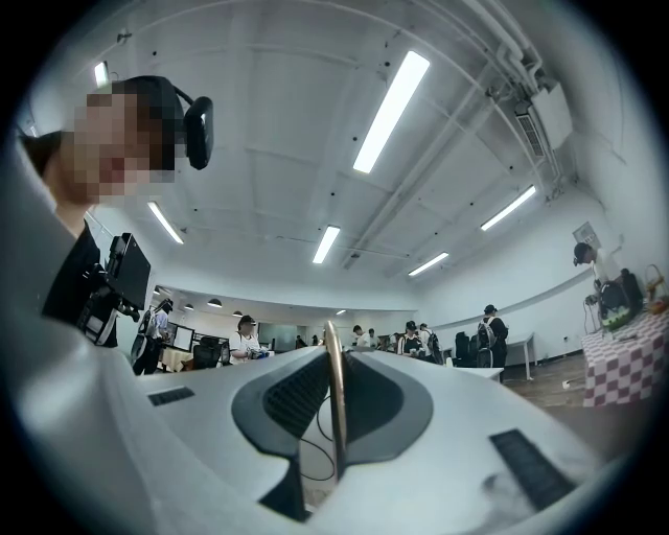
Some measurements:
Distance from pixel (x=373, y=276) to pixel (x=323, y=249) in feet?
~8.7 feet
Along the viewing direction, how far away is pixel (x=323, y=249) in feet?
~8.9 feet
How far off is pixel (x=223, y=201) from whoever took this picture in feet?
~8.9 feet
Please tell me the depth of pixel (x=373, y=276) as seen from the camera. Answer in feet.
~15.9 feet
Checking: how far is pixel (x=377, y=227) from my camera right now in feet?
~10.5 feet
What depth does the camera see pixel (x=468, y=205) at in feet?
~8.0 feet
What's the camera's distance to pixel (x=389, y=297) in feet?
~15.6 feet
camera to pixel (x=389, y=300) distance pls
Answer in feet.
~15.4 feet
